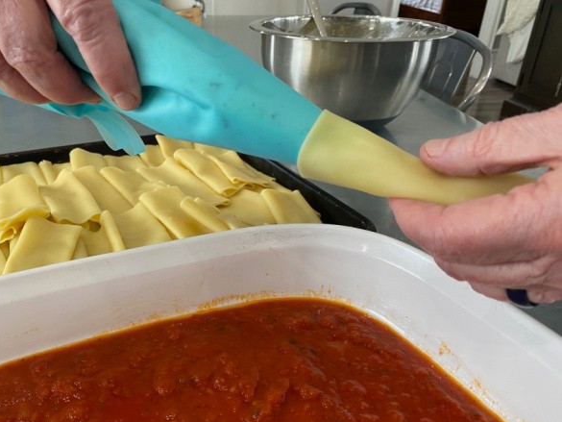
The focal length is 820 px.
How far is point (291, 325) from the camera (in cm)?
81.6
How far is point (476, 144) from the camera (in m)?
0.608
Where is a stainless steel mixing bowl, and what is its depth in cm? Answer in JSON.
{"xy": [352, 62], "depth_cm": 96.1}
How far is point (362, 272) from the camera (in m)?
0.839
